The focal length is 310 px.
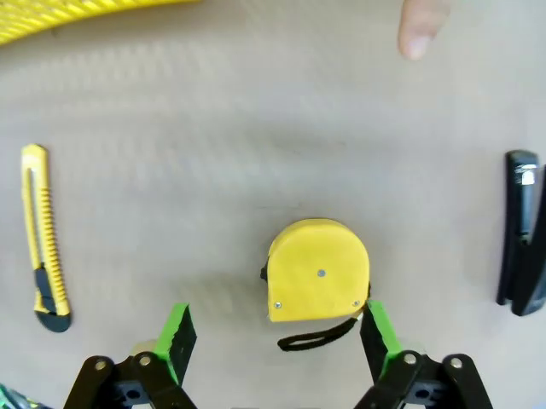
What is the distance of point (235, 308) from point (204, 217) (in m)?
0.063

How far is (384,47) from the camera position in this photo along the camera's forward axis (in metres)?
0.165

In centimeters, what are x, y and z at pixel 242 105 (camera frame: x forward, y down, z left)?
(17.2, -6.2, 1.8)

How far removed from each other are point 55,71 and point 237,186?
159 mm

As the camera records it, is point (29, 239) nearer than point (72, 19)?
No

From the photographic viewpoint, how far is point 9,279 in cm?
19.2

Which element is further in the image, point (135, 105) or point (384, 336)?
point (135, 105)

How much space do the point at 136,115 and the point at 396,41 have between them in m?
0.169

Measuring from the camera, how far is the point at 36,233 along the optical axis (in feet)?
0.579

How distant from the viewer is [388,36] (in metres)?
0.163

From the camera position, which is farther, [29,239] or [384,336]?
[29,239]

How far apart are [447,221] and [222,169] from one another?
150 mm

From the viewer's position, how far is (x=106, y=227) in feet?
0.603

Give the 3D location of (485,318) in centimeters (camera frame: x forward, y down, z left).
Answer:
(20.0, 8.7, -17.4)

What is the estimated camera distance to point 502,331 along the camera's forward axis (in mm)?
204

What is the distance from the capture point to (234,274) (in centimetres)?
19.0

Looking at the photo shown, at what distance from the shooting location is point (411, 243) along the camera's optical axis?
0.187 meters

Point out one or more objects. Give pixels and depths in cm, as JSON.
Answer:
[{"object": "tape measure", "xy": [317, 271], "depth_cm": 16.6}]
